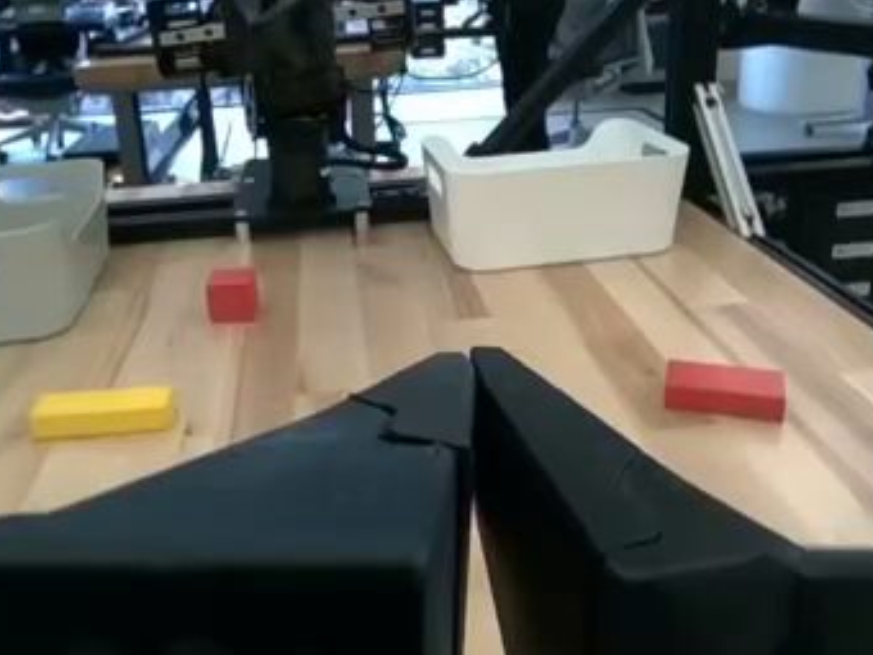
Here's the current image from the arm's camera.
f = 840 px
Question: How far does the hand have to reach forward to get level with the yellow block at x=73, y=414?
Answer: 29.4 centimeters

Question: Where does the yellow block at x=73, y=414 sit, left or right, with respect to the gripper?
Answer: left

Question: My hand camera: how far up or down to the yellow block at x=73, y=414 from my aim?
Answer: 18.7 centimeters down

